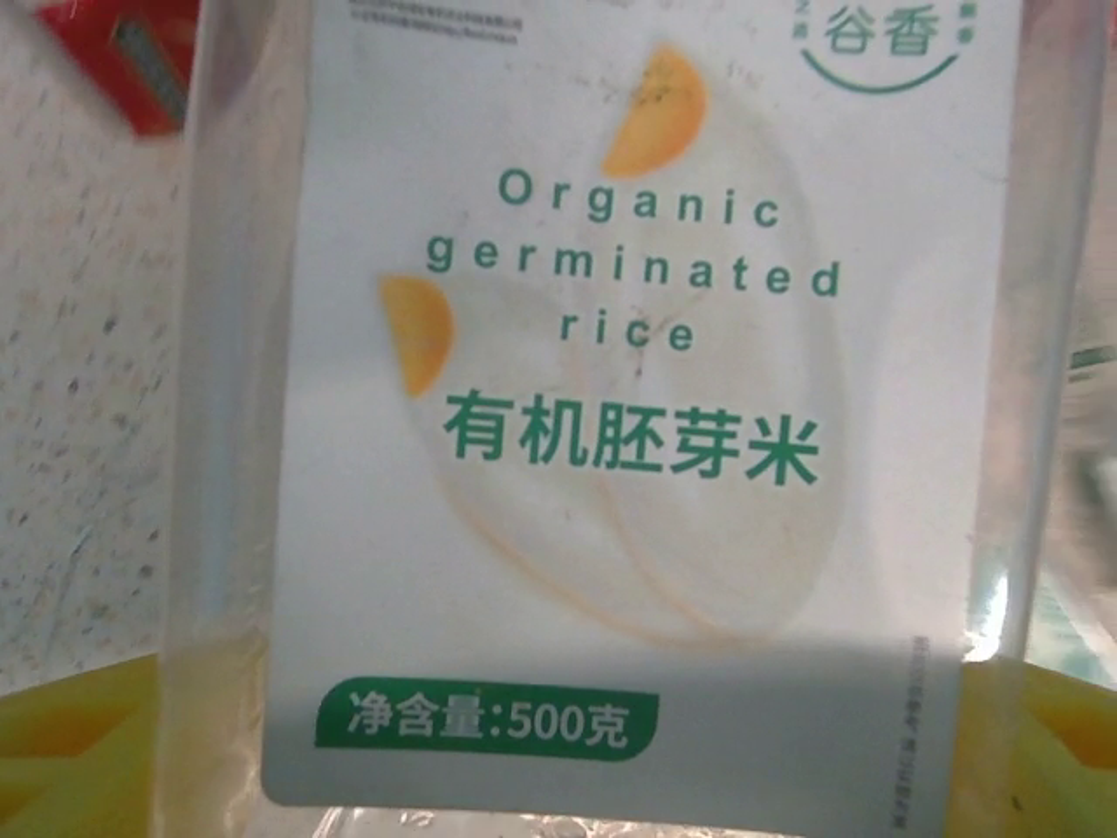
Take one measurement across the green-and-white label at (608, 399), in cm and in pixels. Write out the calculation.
Physical size: about 6.1 cm
Opposite edges: (289, 379), (982, 423)
Size in the image = sqrt((982 - 289)^2 + (423 - 379)^2) = 694 px
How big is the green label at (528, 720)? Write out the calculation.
Physical size: about 2.9 cm
Opposite edges: (320, 711), (655, 726)
Size in the image = sqrt((655 - 320)^2 + (726 - 711)^2) = 335 px
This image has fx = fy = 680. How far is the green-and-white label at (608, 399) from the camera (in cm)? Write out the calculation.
Depth = focal length * physical size / size in the image = 680 * 6.1 / 694 = 6.0 cm
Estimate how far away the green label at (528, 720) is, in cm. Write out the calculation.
Depth = focal length * physical size / size in the image = 680 * 2.9 / 335 = 5.9 cm
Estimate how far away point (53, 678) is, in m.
0.168
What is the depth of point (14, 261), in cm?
18.4
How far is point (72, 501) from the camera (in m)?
0.176
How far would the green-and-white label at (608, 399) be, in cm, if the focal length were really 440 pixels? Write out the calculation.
Depth = focal length * physical size / size in the image = 440 * 6.1 / 694 = 3.9 cm
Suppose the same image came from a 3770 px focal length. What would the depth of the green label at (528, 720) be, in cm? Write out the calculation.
Depth = focal length * physical size / size in the image = 3770 * 2.9 / 335 = 32.6 cm
